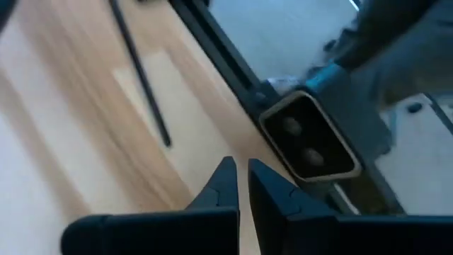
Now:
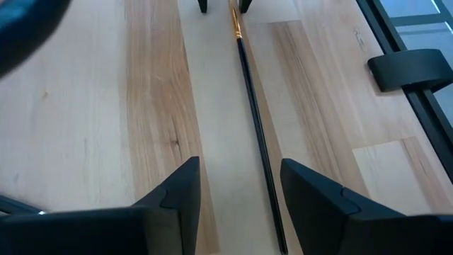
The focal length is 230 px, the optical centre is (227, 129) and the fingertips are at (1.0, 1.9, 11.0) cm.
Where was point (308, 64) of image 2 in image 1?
out of view
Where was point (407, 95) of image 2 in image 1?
[173, 4]
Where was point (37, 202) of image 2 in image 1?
out of view
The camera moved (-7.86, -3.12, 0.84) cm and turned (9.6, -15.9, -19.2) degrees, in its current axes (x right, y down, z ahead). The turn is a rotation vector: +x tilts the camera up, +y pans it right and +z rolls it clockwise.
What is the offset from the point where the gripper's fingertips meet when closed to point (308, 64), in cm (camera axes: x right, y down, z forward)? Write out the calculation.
Same point in image 1: out of view, so can't triangulate
Estimated depth ≈ 15.7 cm
Right of the camera = (x - centre x) × depth / focal length = (308 - 227) × 15.7 / 230 = 5.5 cm
Down from the camera = (y - centre y) × depth / focal length = (64 - 129) × 15.7 / 230 = -4.4 cm
From the fingertips = (right, down, depth) - fingertips = (5.5, -4.4, 15.7) - (1.0, 1.9, 11.0) = (4.5, -6.3, 4.7) cm
Between the fingers? no
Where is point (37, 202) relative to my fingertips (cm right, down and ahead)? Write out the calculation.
Same point in image 1: out of view, so can't triangulate
Estimated depth ≈ 11.1 cm
Right of the camera = (x - centre x) × depth / focal length = (37 - 227) × 11.1 / 230 = -9.2 cm
Down from the camera = (y - centre y) × depth / focal length = (202 - 129) × 11.1 / 230 = 3.5 cm
From the fingertips = (right, down, depth) - fingertips = (-9.2, 3.5, 11.1) - (1.0, 1.9, 11.0) = (-10.2, 1.6, 0.1) cm
Between the fingers? no
